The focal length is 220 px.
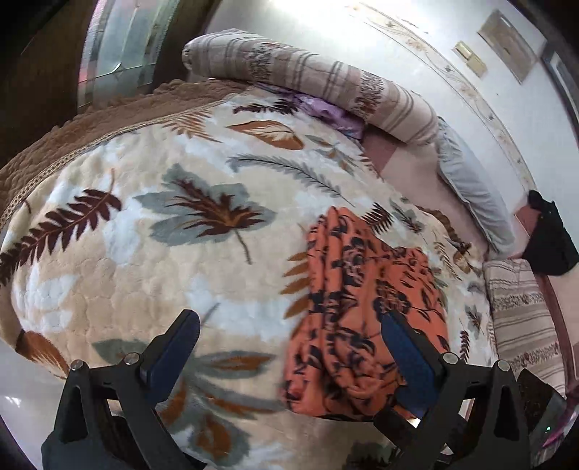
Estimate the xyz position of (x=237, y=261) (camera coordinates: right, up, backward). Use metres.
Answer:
(-0.051, -0.013, -0.217)

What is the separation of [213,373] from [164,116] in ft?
1.322

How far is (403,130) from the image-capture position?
483 mm

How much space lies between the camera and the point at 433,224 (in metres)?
0.644

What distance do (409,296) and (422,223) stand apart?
0.434 meters

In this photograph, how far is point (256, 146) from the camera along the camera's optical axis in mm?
373

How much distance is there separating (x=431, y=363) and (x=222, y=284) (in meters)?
0.176

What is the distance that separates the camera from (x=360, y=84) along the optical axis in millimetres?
403

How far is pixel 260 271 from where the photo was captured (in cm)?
22.5

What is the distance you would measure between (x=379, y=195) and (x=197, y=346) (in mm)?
533

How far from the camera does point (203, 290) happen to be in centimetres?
18.3

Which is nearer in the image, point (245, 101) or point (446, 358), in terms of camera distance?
point (446, 358)

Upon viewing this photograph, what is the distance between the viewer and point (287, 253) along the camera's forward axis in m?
0.259

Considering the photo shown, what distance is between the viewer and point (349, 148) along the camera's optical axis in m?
0.579

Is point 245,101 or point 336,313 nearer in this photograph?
point 336,313

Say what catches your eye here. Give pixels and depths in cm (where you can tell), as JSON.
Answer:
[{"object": "leaf-patterned blanket", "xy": [163, 253], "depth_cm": 18.1}, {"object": "grey pillow", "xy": [469, 184], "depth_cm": 52.4}, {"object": "striped folded quilt", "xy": [521, 314]}, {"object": "striped rolled quilt", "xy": [325, 82], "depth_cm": 42.7}, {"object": "purple cloth", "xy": [333, 115], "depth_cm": 50.8}]

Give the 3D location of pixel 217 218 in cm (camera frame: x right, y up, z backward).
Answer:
(-7.8, 3.2, -23.3)

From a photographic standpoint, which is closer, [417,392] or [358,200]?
[417,392]
